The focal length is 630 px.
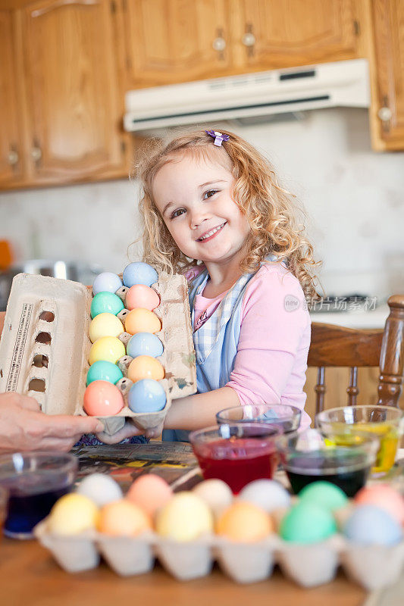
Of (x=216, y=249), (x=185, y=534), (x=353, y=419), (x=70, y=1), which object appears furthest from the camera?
(x=70, y=1)

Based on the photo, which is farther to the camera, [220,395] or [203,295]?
[203,295]

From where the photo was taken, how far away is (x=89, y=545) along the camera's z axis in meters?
0.57

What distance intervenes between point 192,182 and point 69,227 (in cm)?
230

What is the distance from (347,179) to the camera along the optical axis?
3.00 m

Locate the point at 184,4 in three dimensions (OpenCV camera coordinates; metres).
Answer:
(-0.08, -1.35, 2.86)

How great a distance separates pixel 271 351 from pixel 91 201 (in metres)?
2.45

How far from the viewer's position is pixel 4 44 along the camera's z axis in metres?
3.26

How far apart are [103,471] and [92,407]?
0.09 meters

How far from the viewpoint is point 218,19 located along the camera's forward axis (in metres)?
2.82

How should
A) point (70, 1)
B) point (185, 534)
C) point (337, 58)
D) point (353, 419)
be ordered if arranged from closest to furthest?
1. point (185, 534)
2. point (353, 419)
3. point (337, 58)
4. point (70, 1)

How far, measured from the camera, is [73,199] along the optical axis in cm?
347

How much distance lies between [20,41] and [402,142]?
6.47 feet

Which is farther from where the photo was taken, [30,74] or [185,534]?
[30,74]

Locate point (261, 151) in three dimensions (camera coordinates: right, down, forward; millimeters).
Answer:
(279, -704, 2949)

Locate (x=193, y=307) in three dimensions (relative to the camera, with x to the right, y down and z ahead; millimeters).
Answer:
(-19, 11, 1448)

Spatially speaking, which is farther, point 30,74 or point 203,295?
point 30,74

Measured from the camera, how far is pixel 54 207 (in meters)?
3.53

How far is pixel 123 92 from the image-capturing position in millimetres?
3014

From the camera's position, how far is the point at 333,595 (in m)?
0.51

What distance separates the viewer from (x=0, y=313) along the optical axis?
143 cm

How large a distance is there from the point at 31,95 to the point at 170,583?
310 centimetres

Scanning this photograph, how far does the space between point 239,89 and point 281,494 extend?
2387 mm
